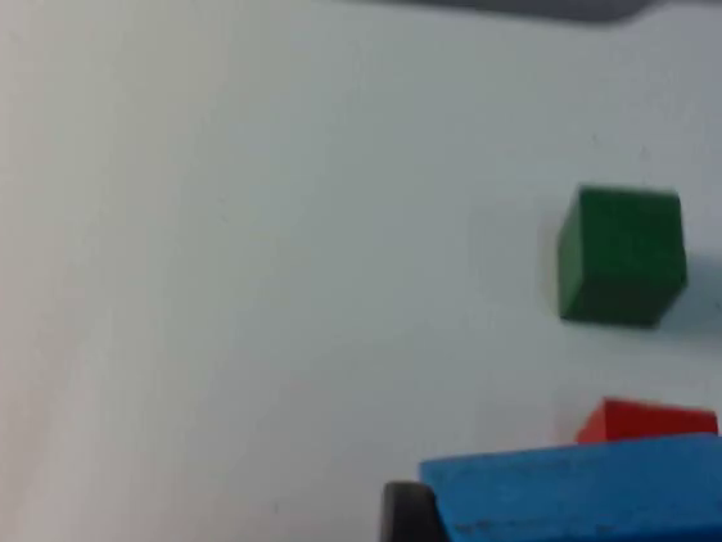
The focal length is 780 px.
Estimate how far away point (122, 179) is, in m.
0.457
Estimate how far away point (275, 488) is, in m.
0.386
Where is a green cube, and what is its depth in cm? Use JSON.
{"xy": [621, 251], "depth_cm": 37.2}
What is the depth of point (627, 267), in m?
0.370
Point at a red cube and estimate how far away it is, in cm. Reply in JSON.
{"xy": [617, 420], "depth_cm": 34.4}
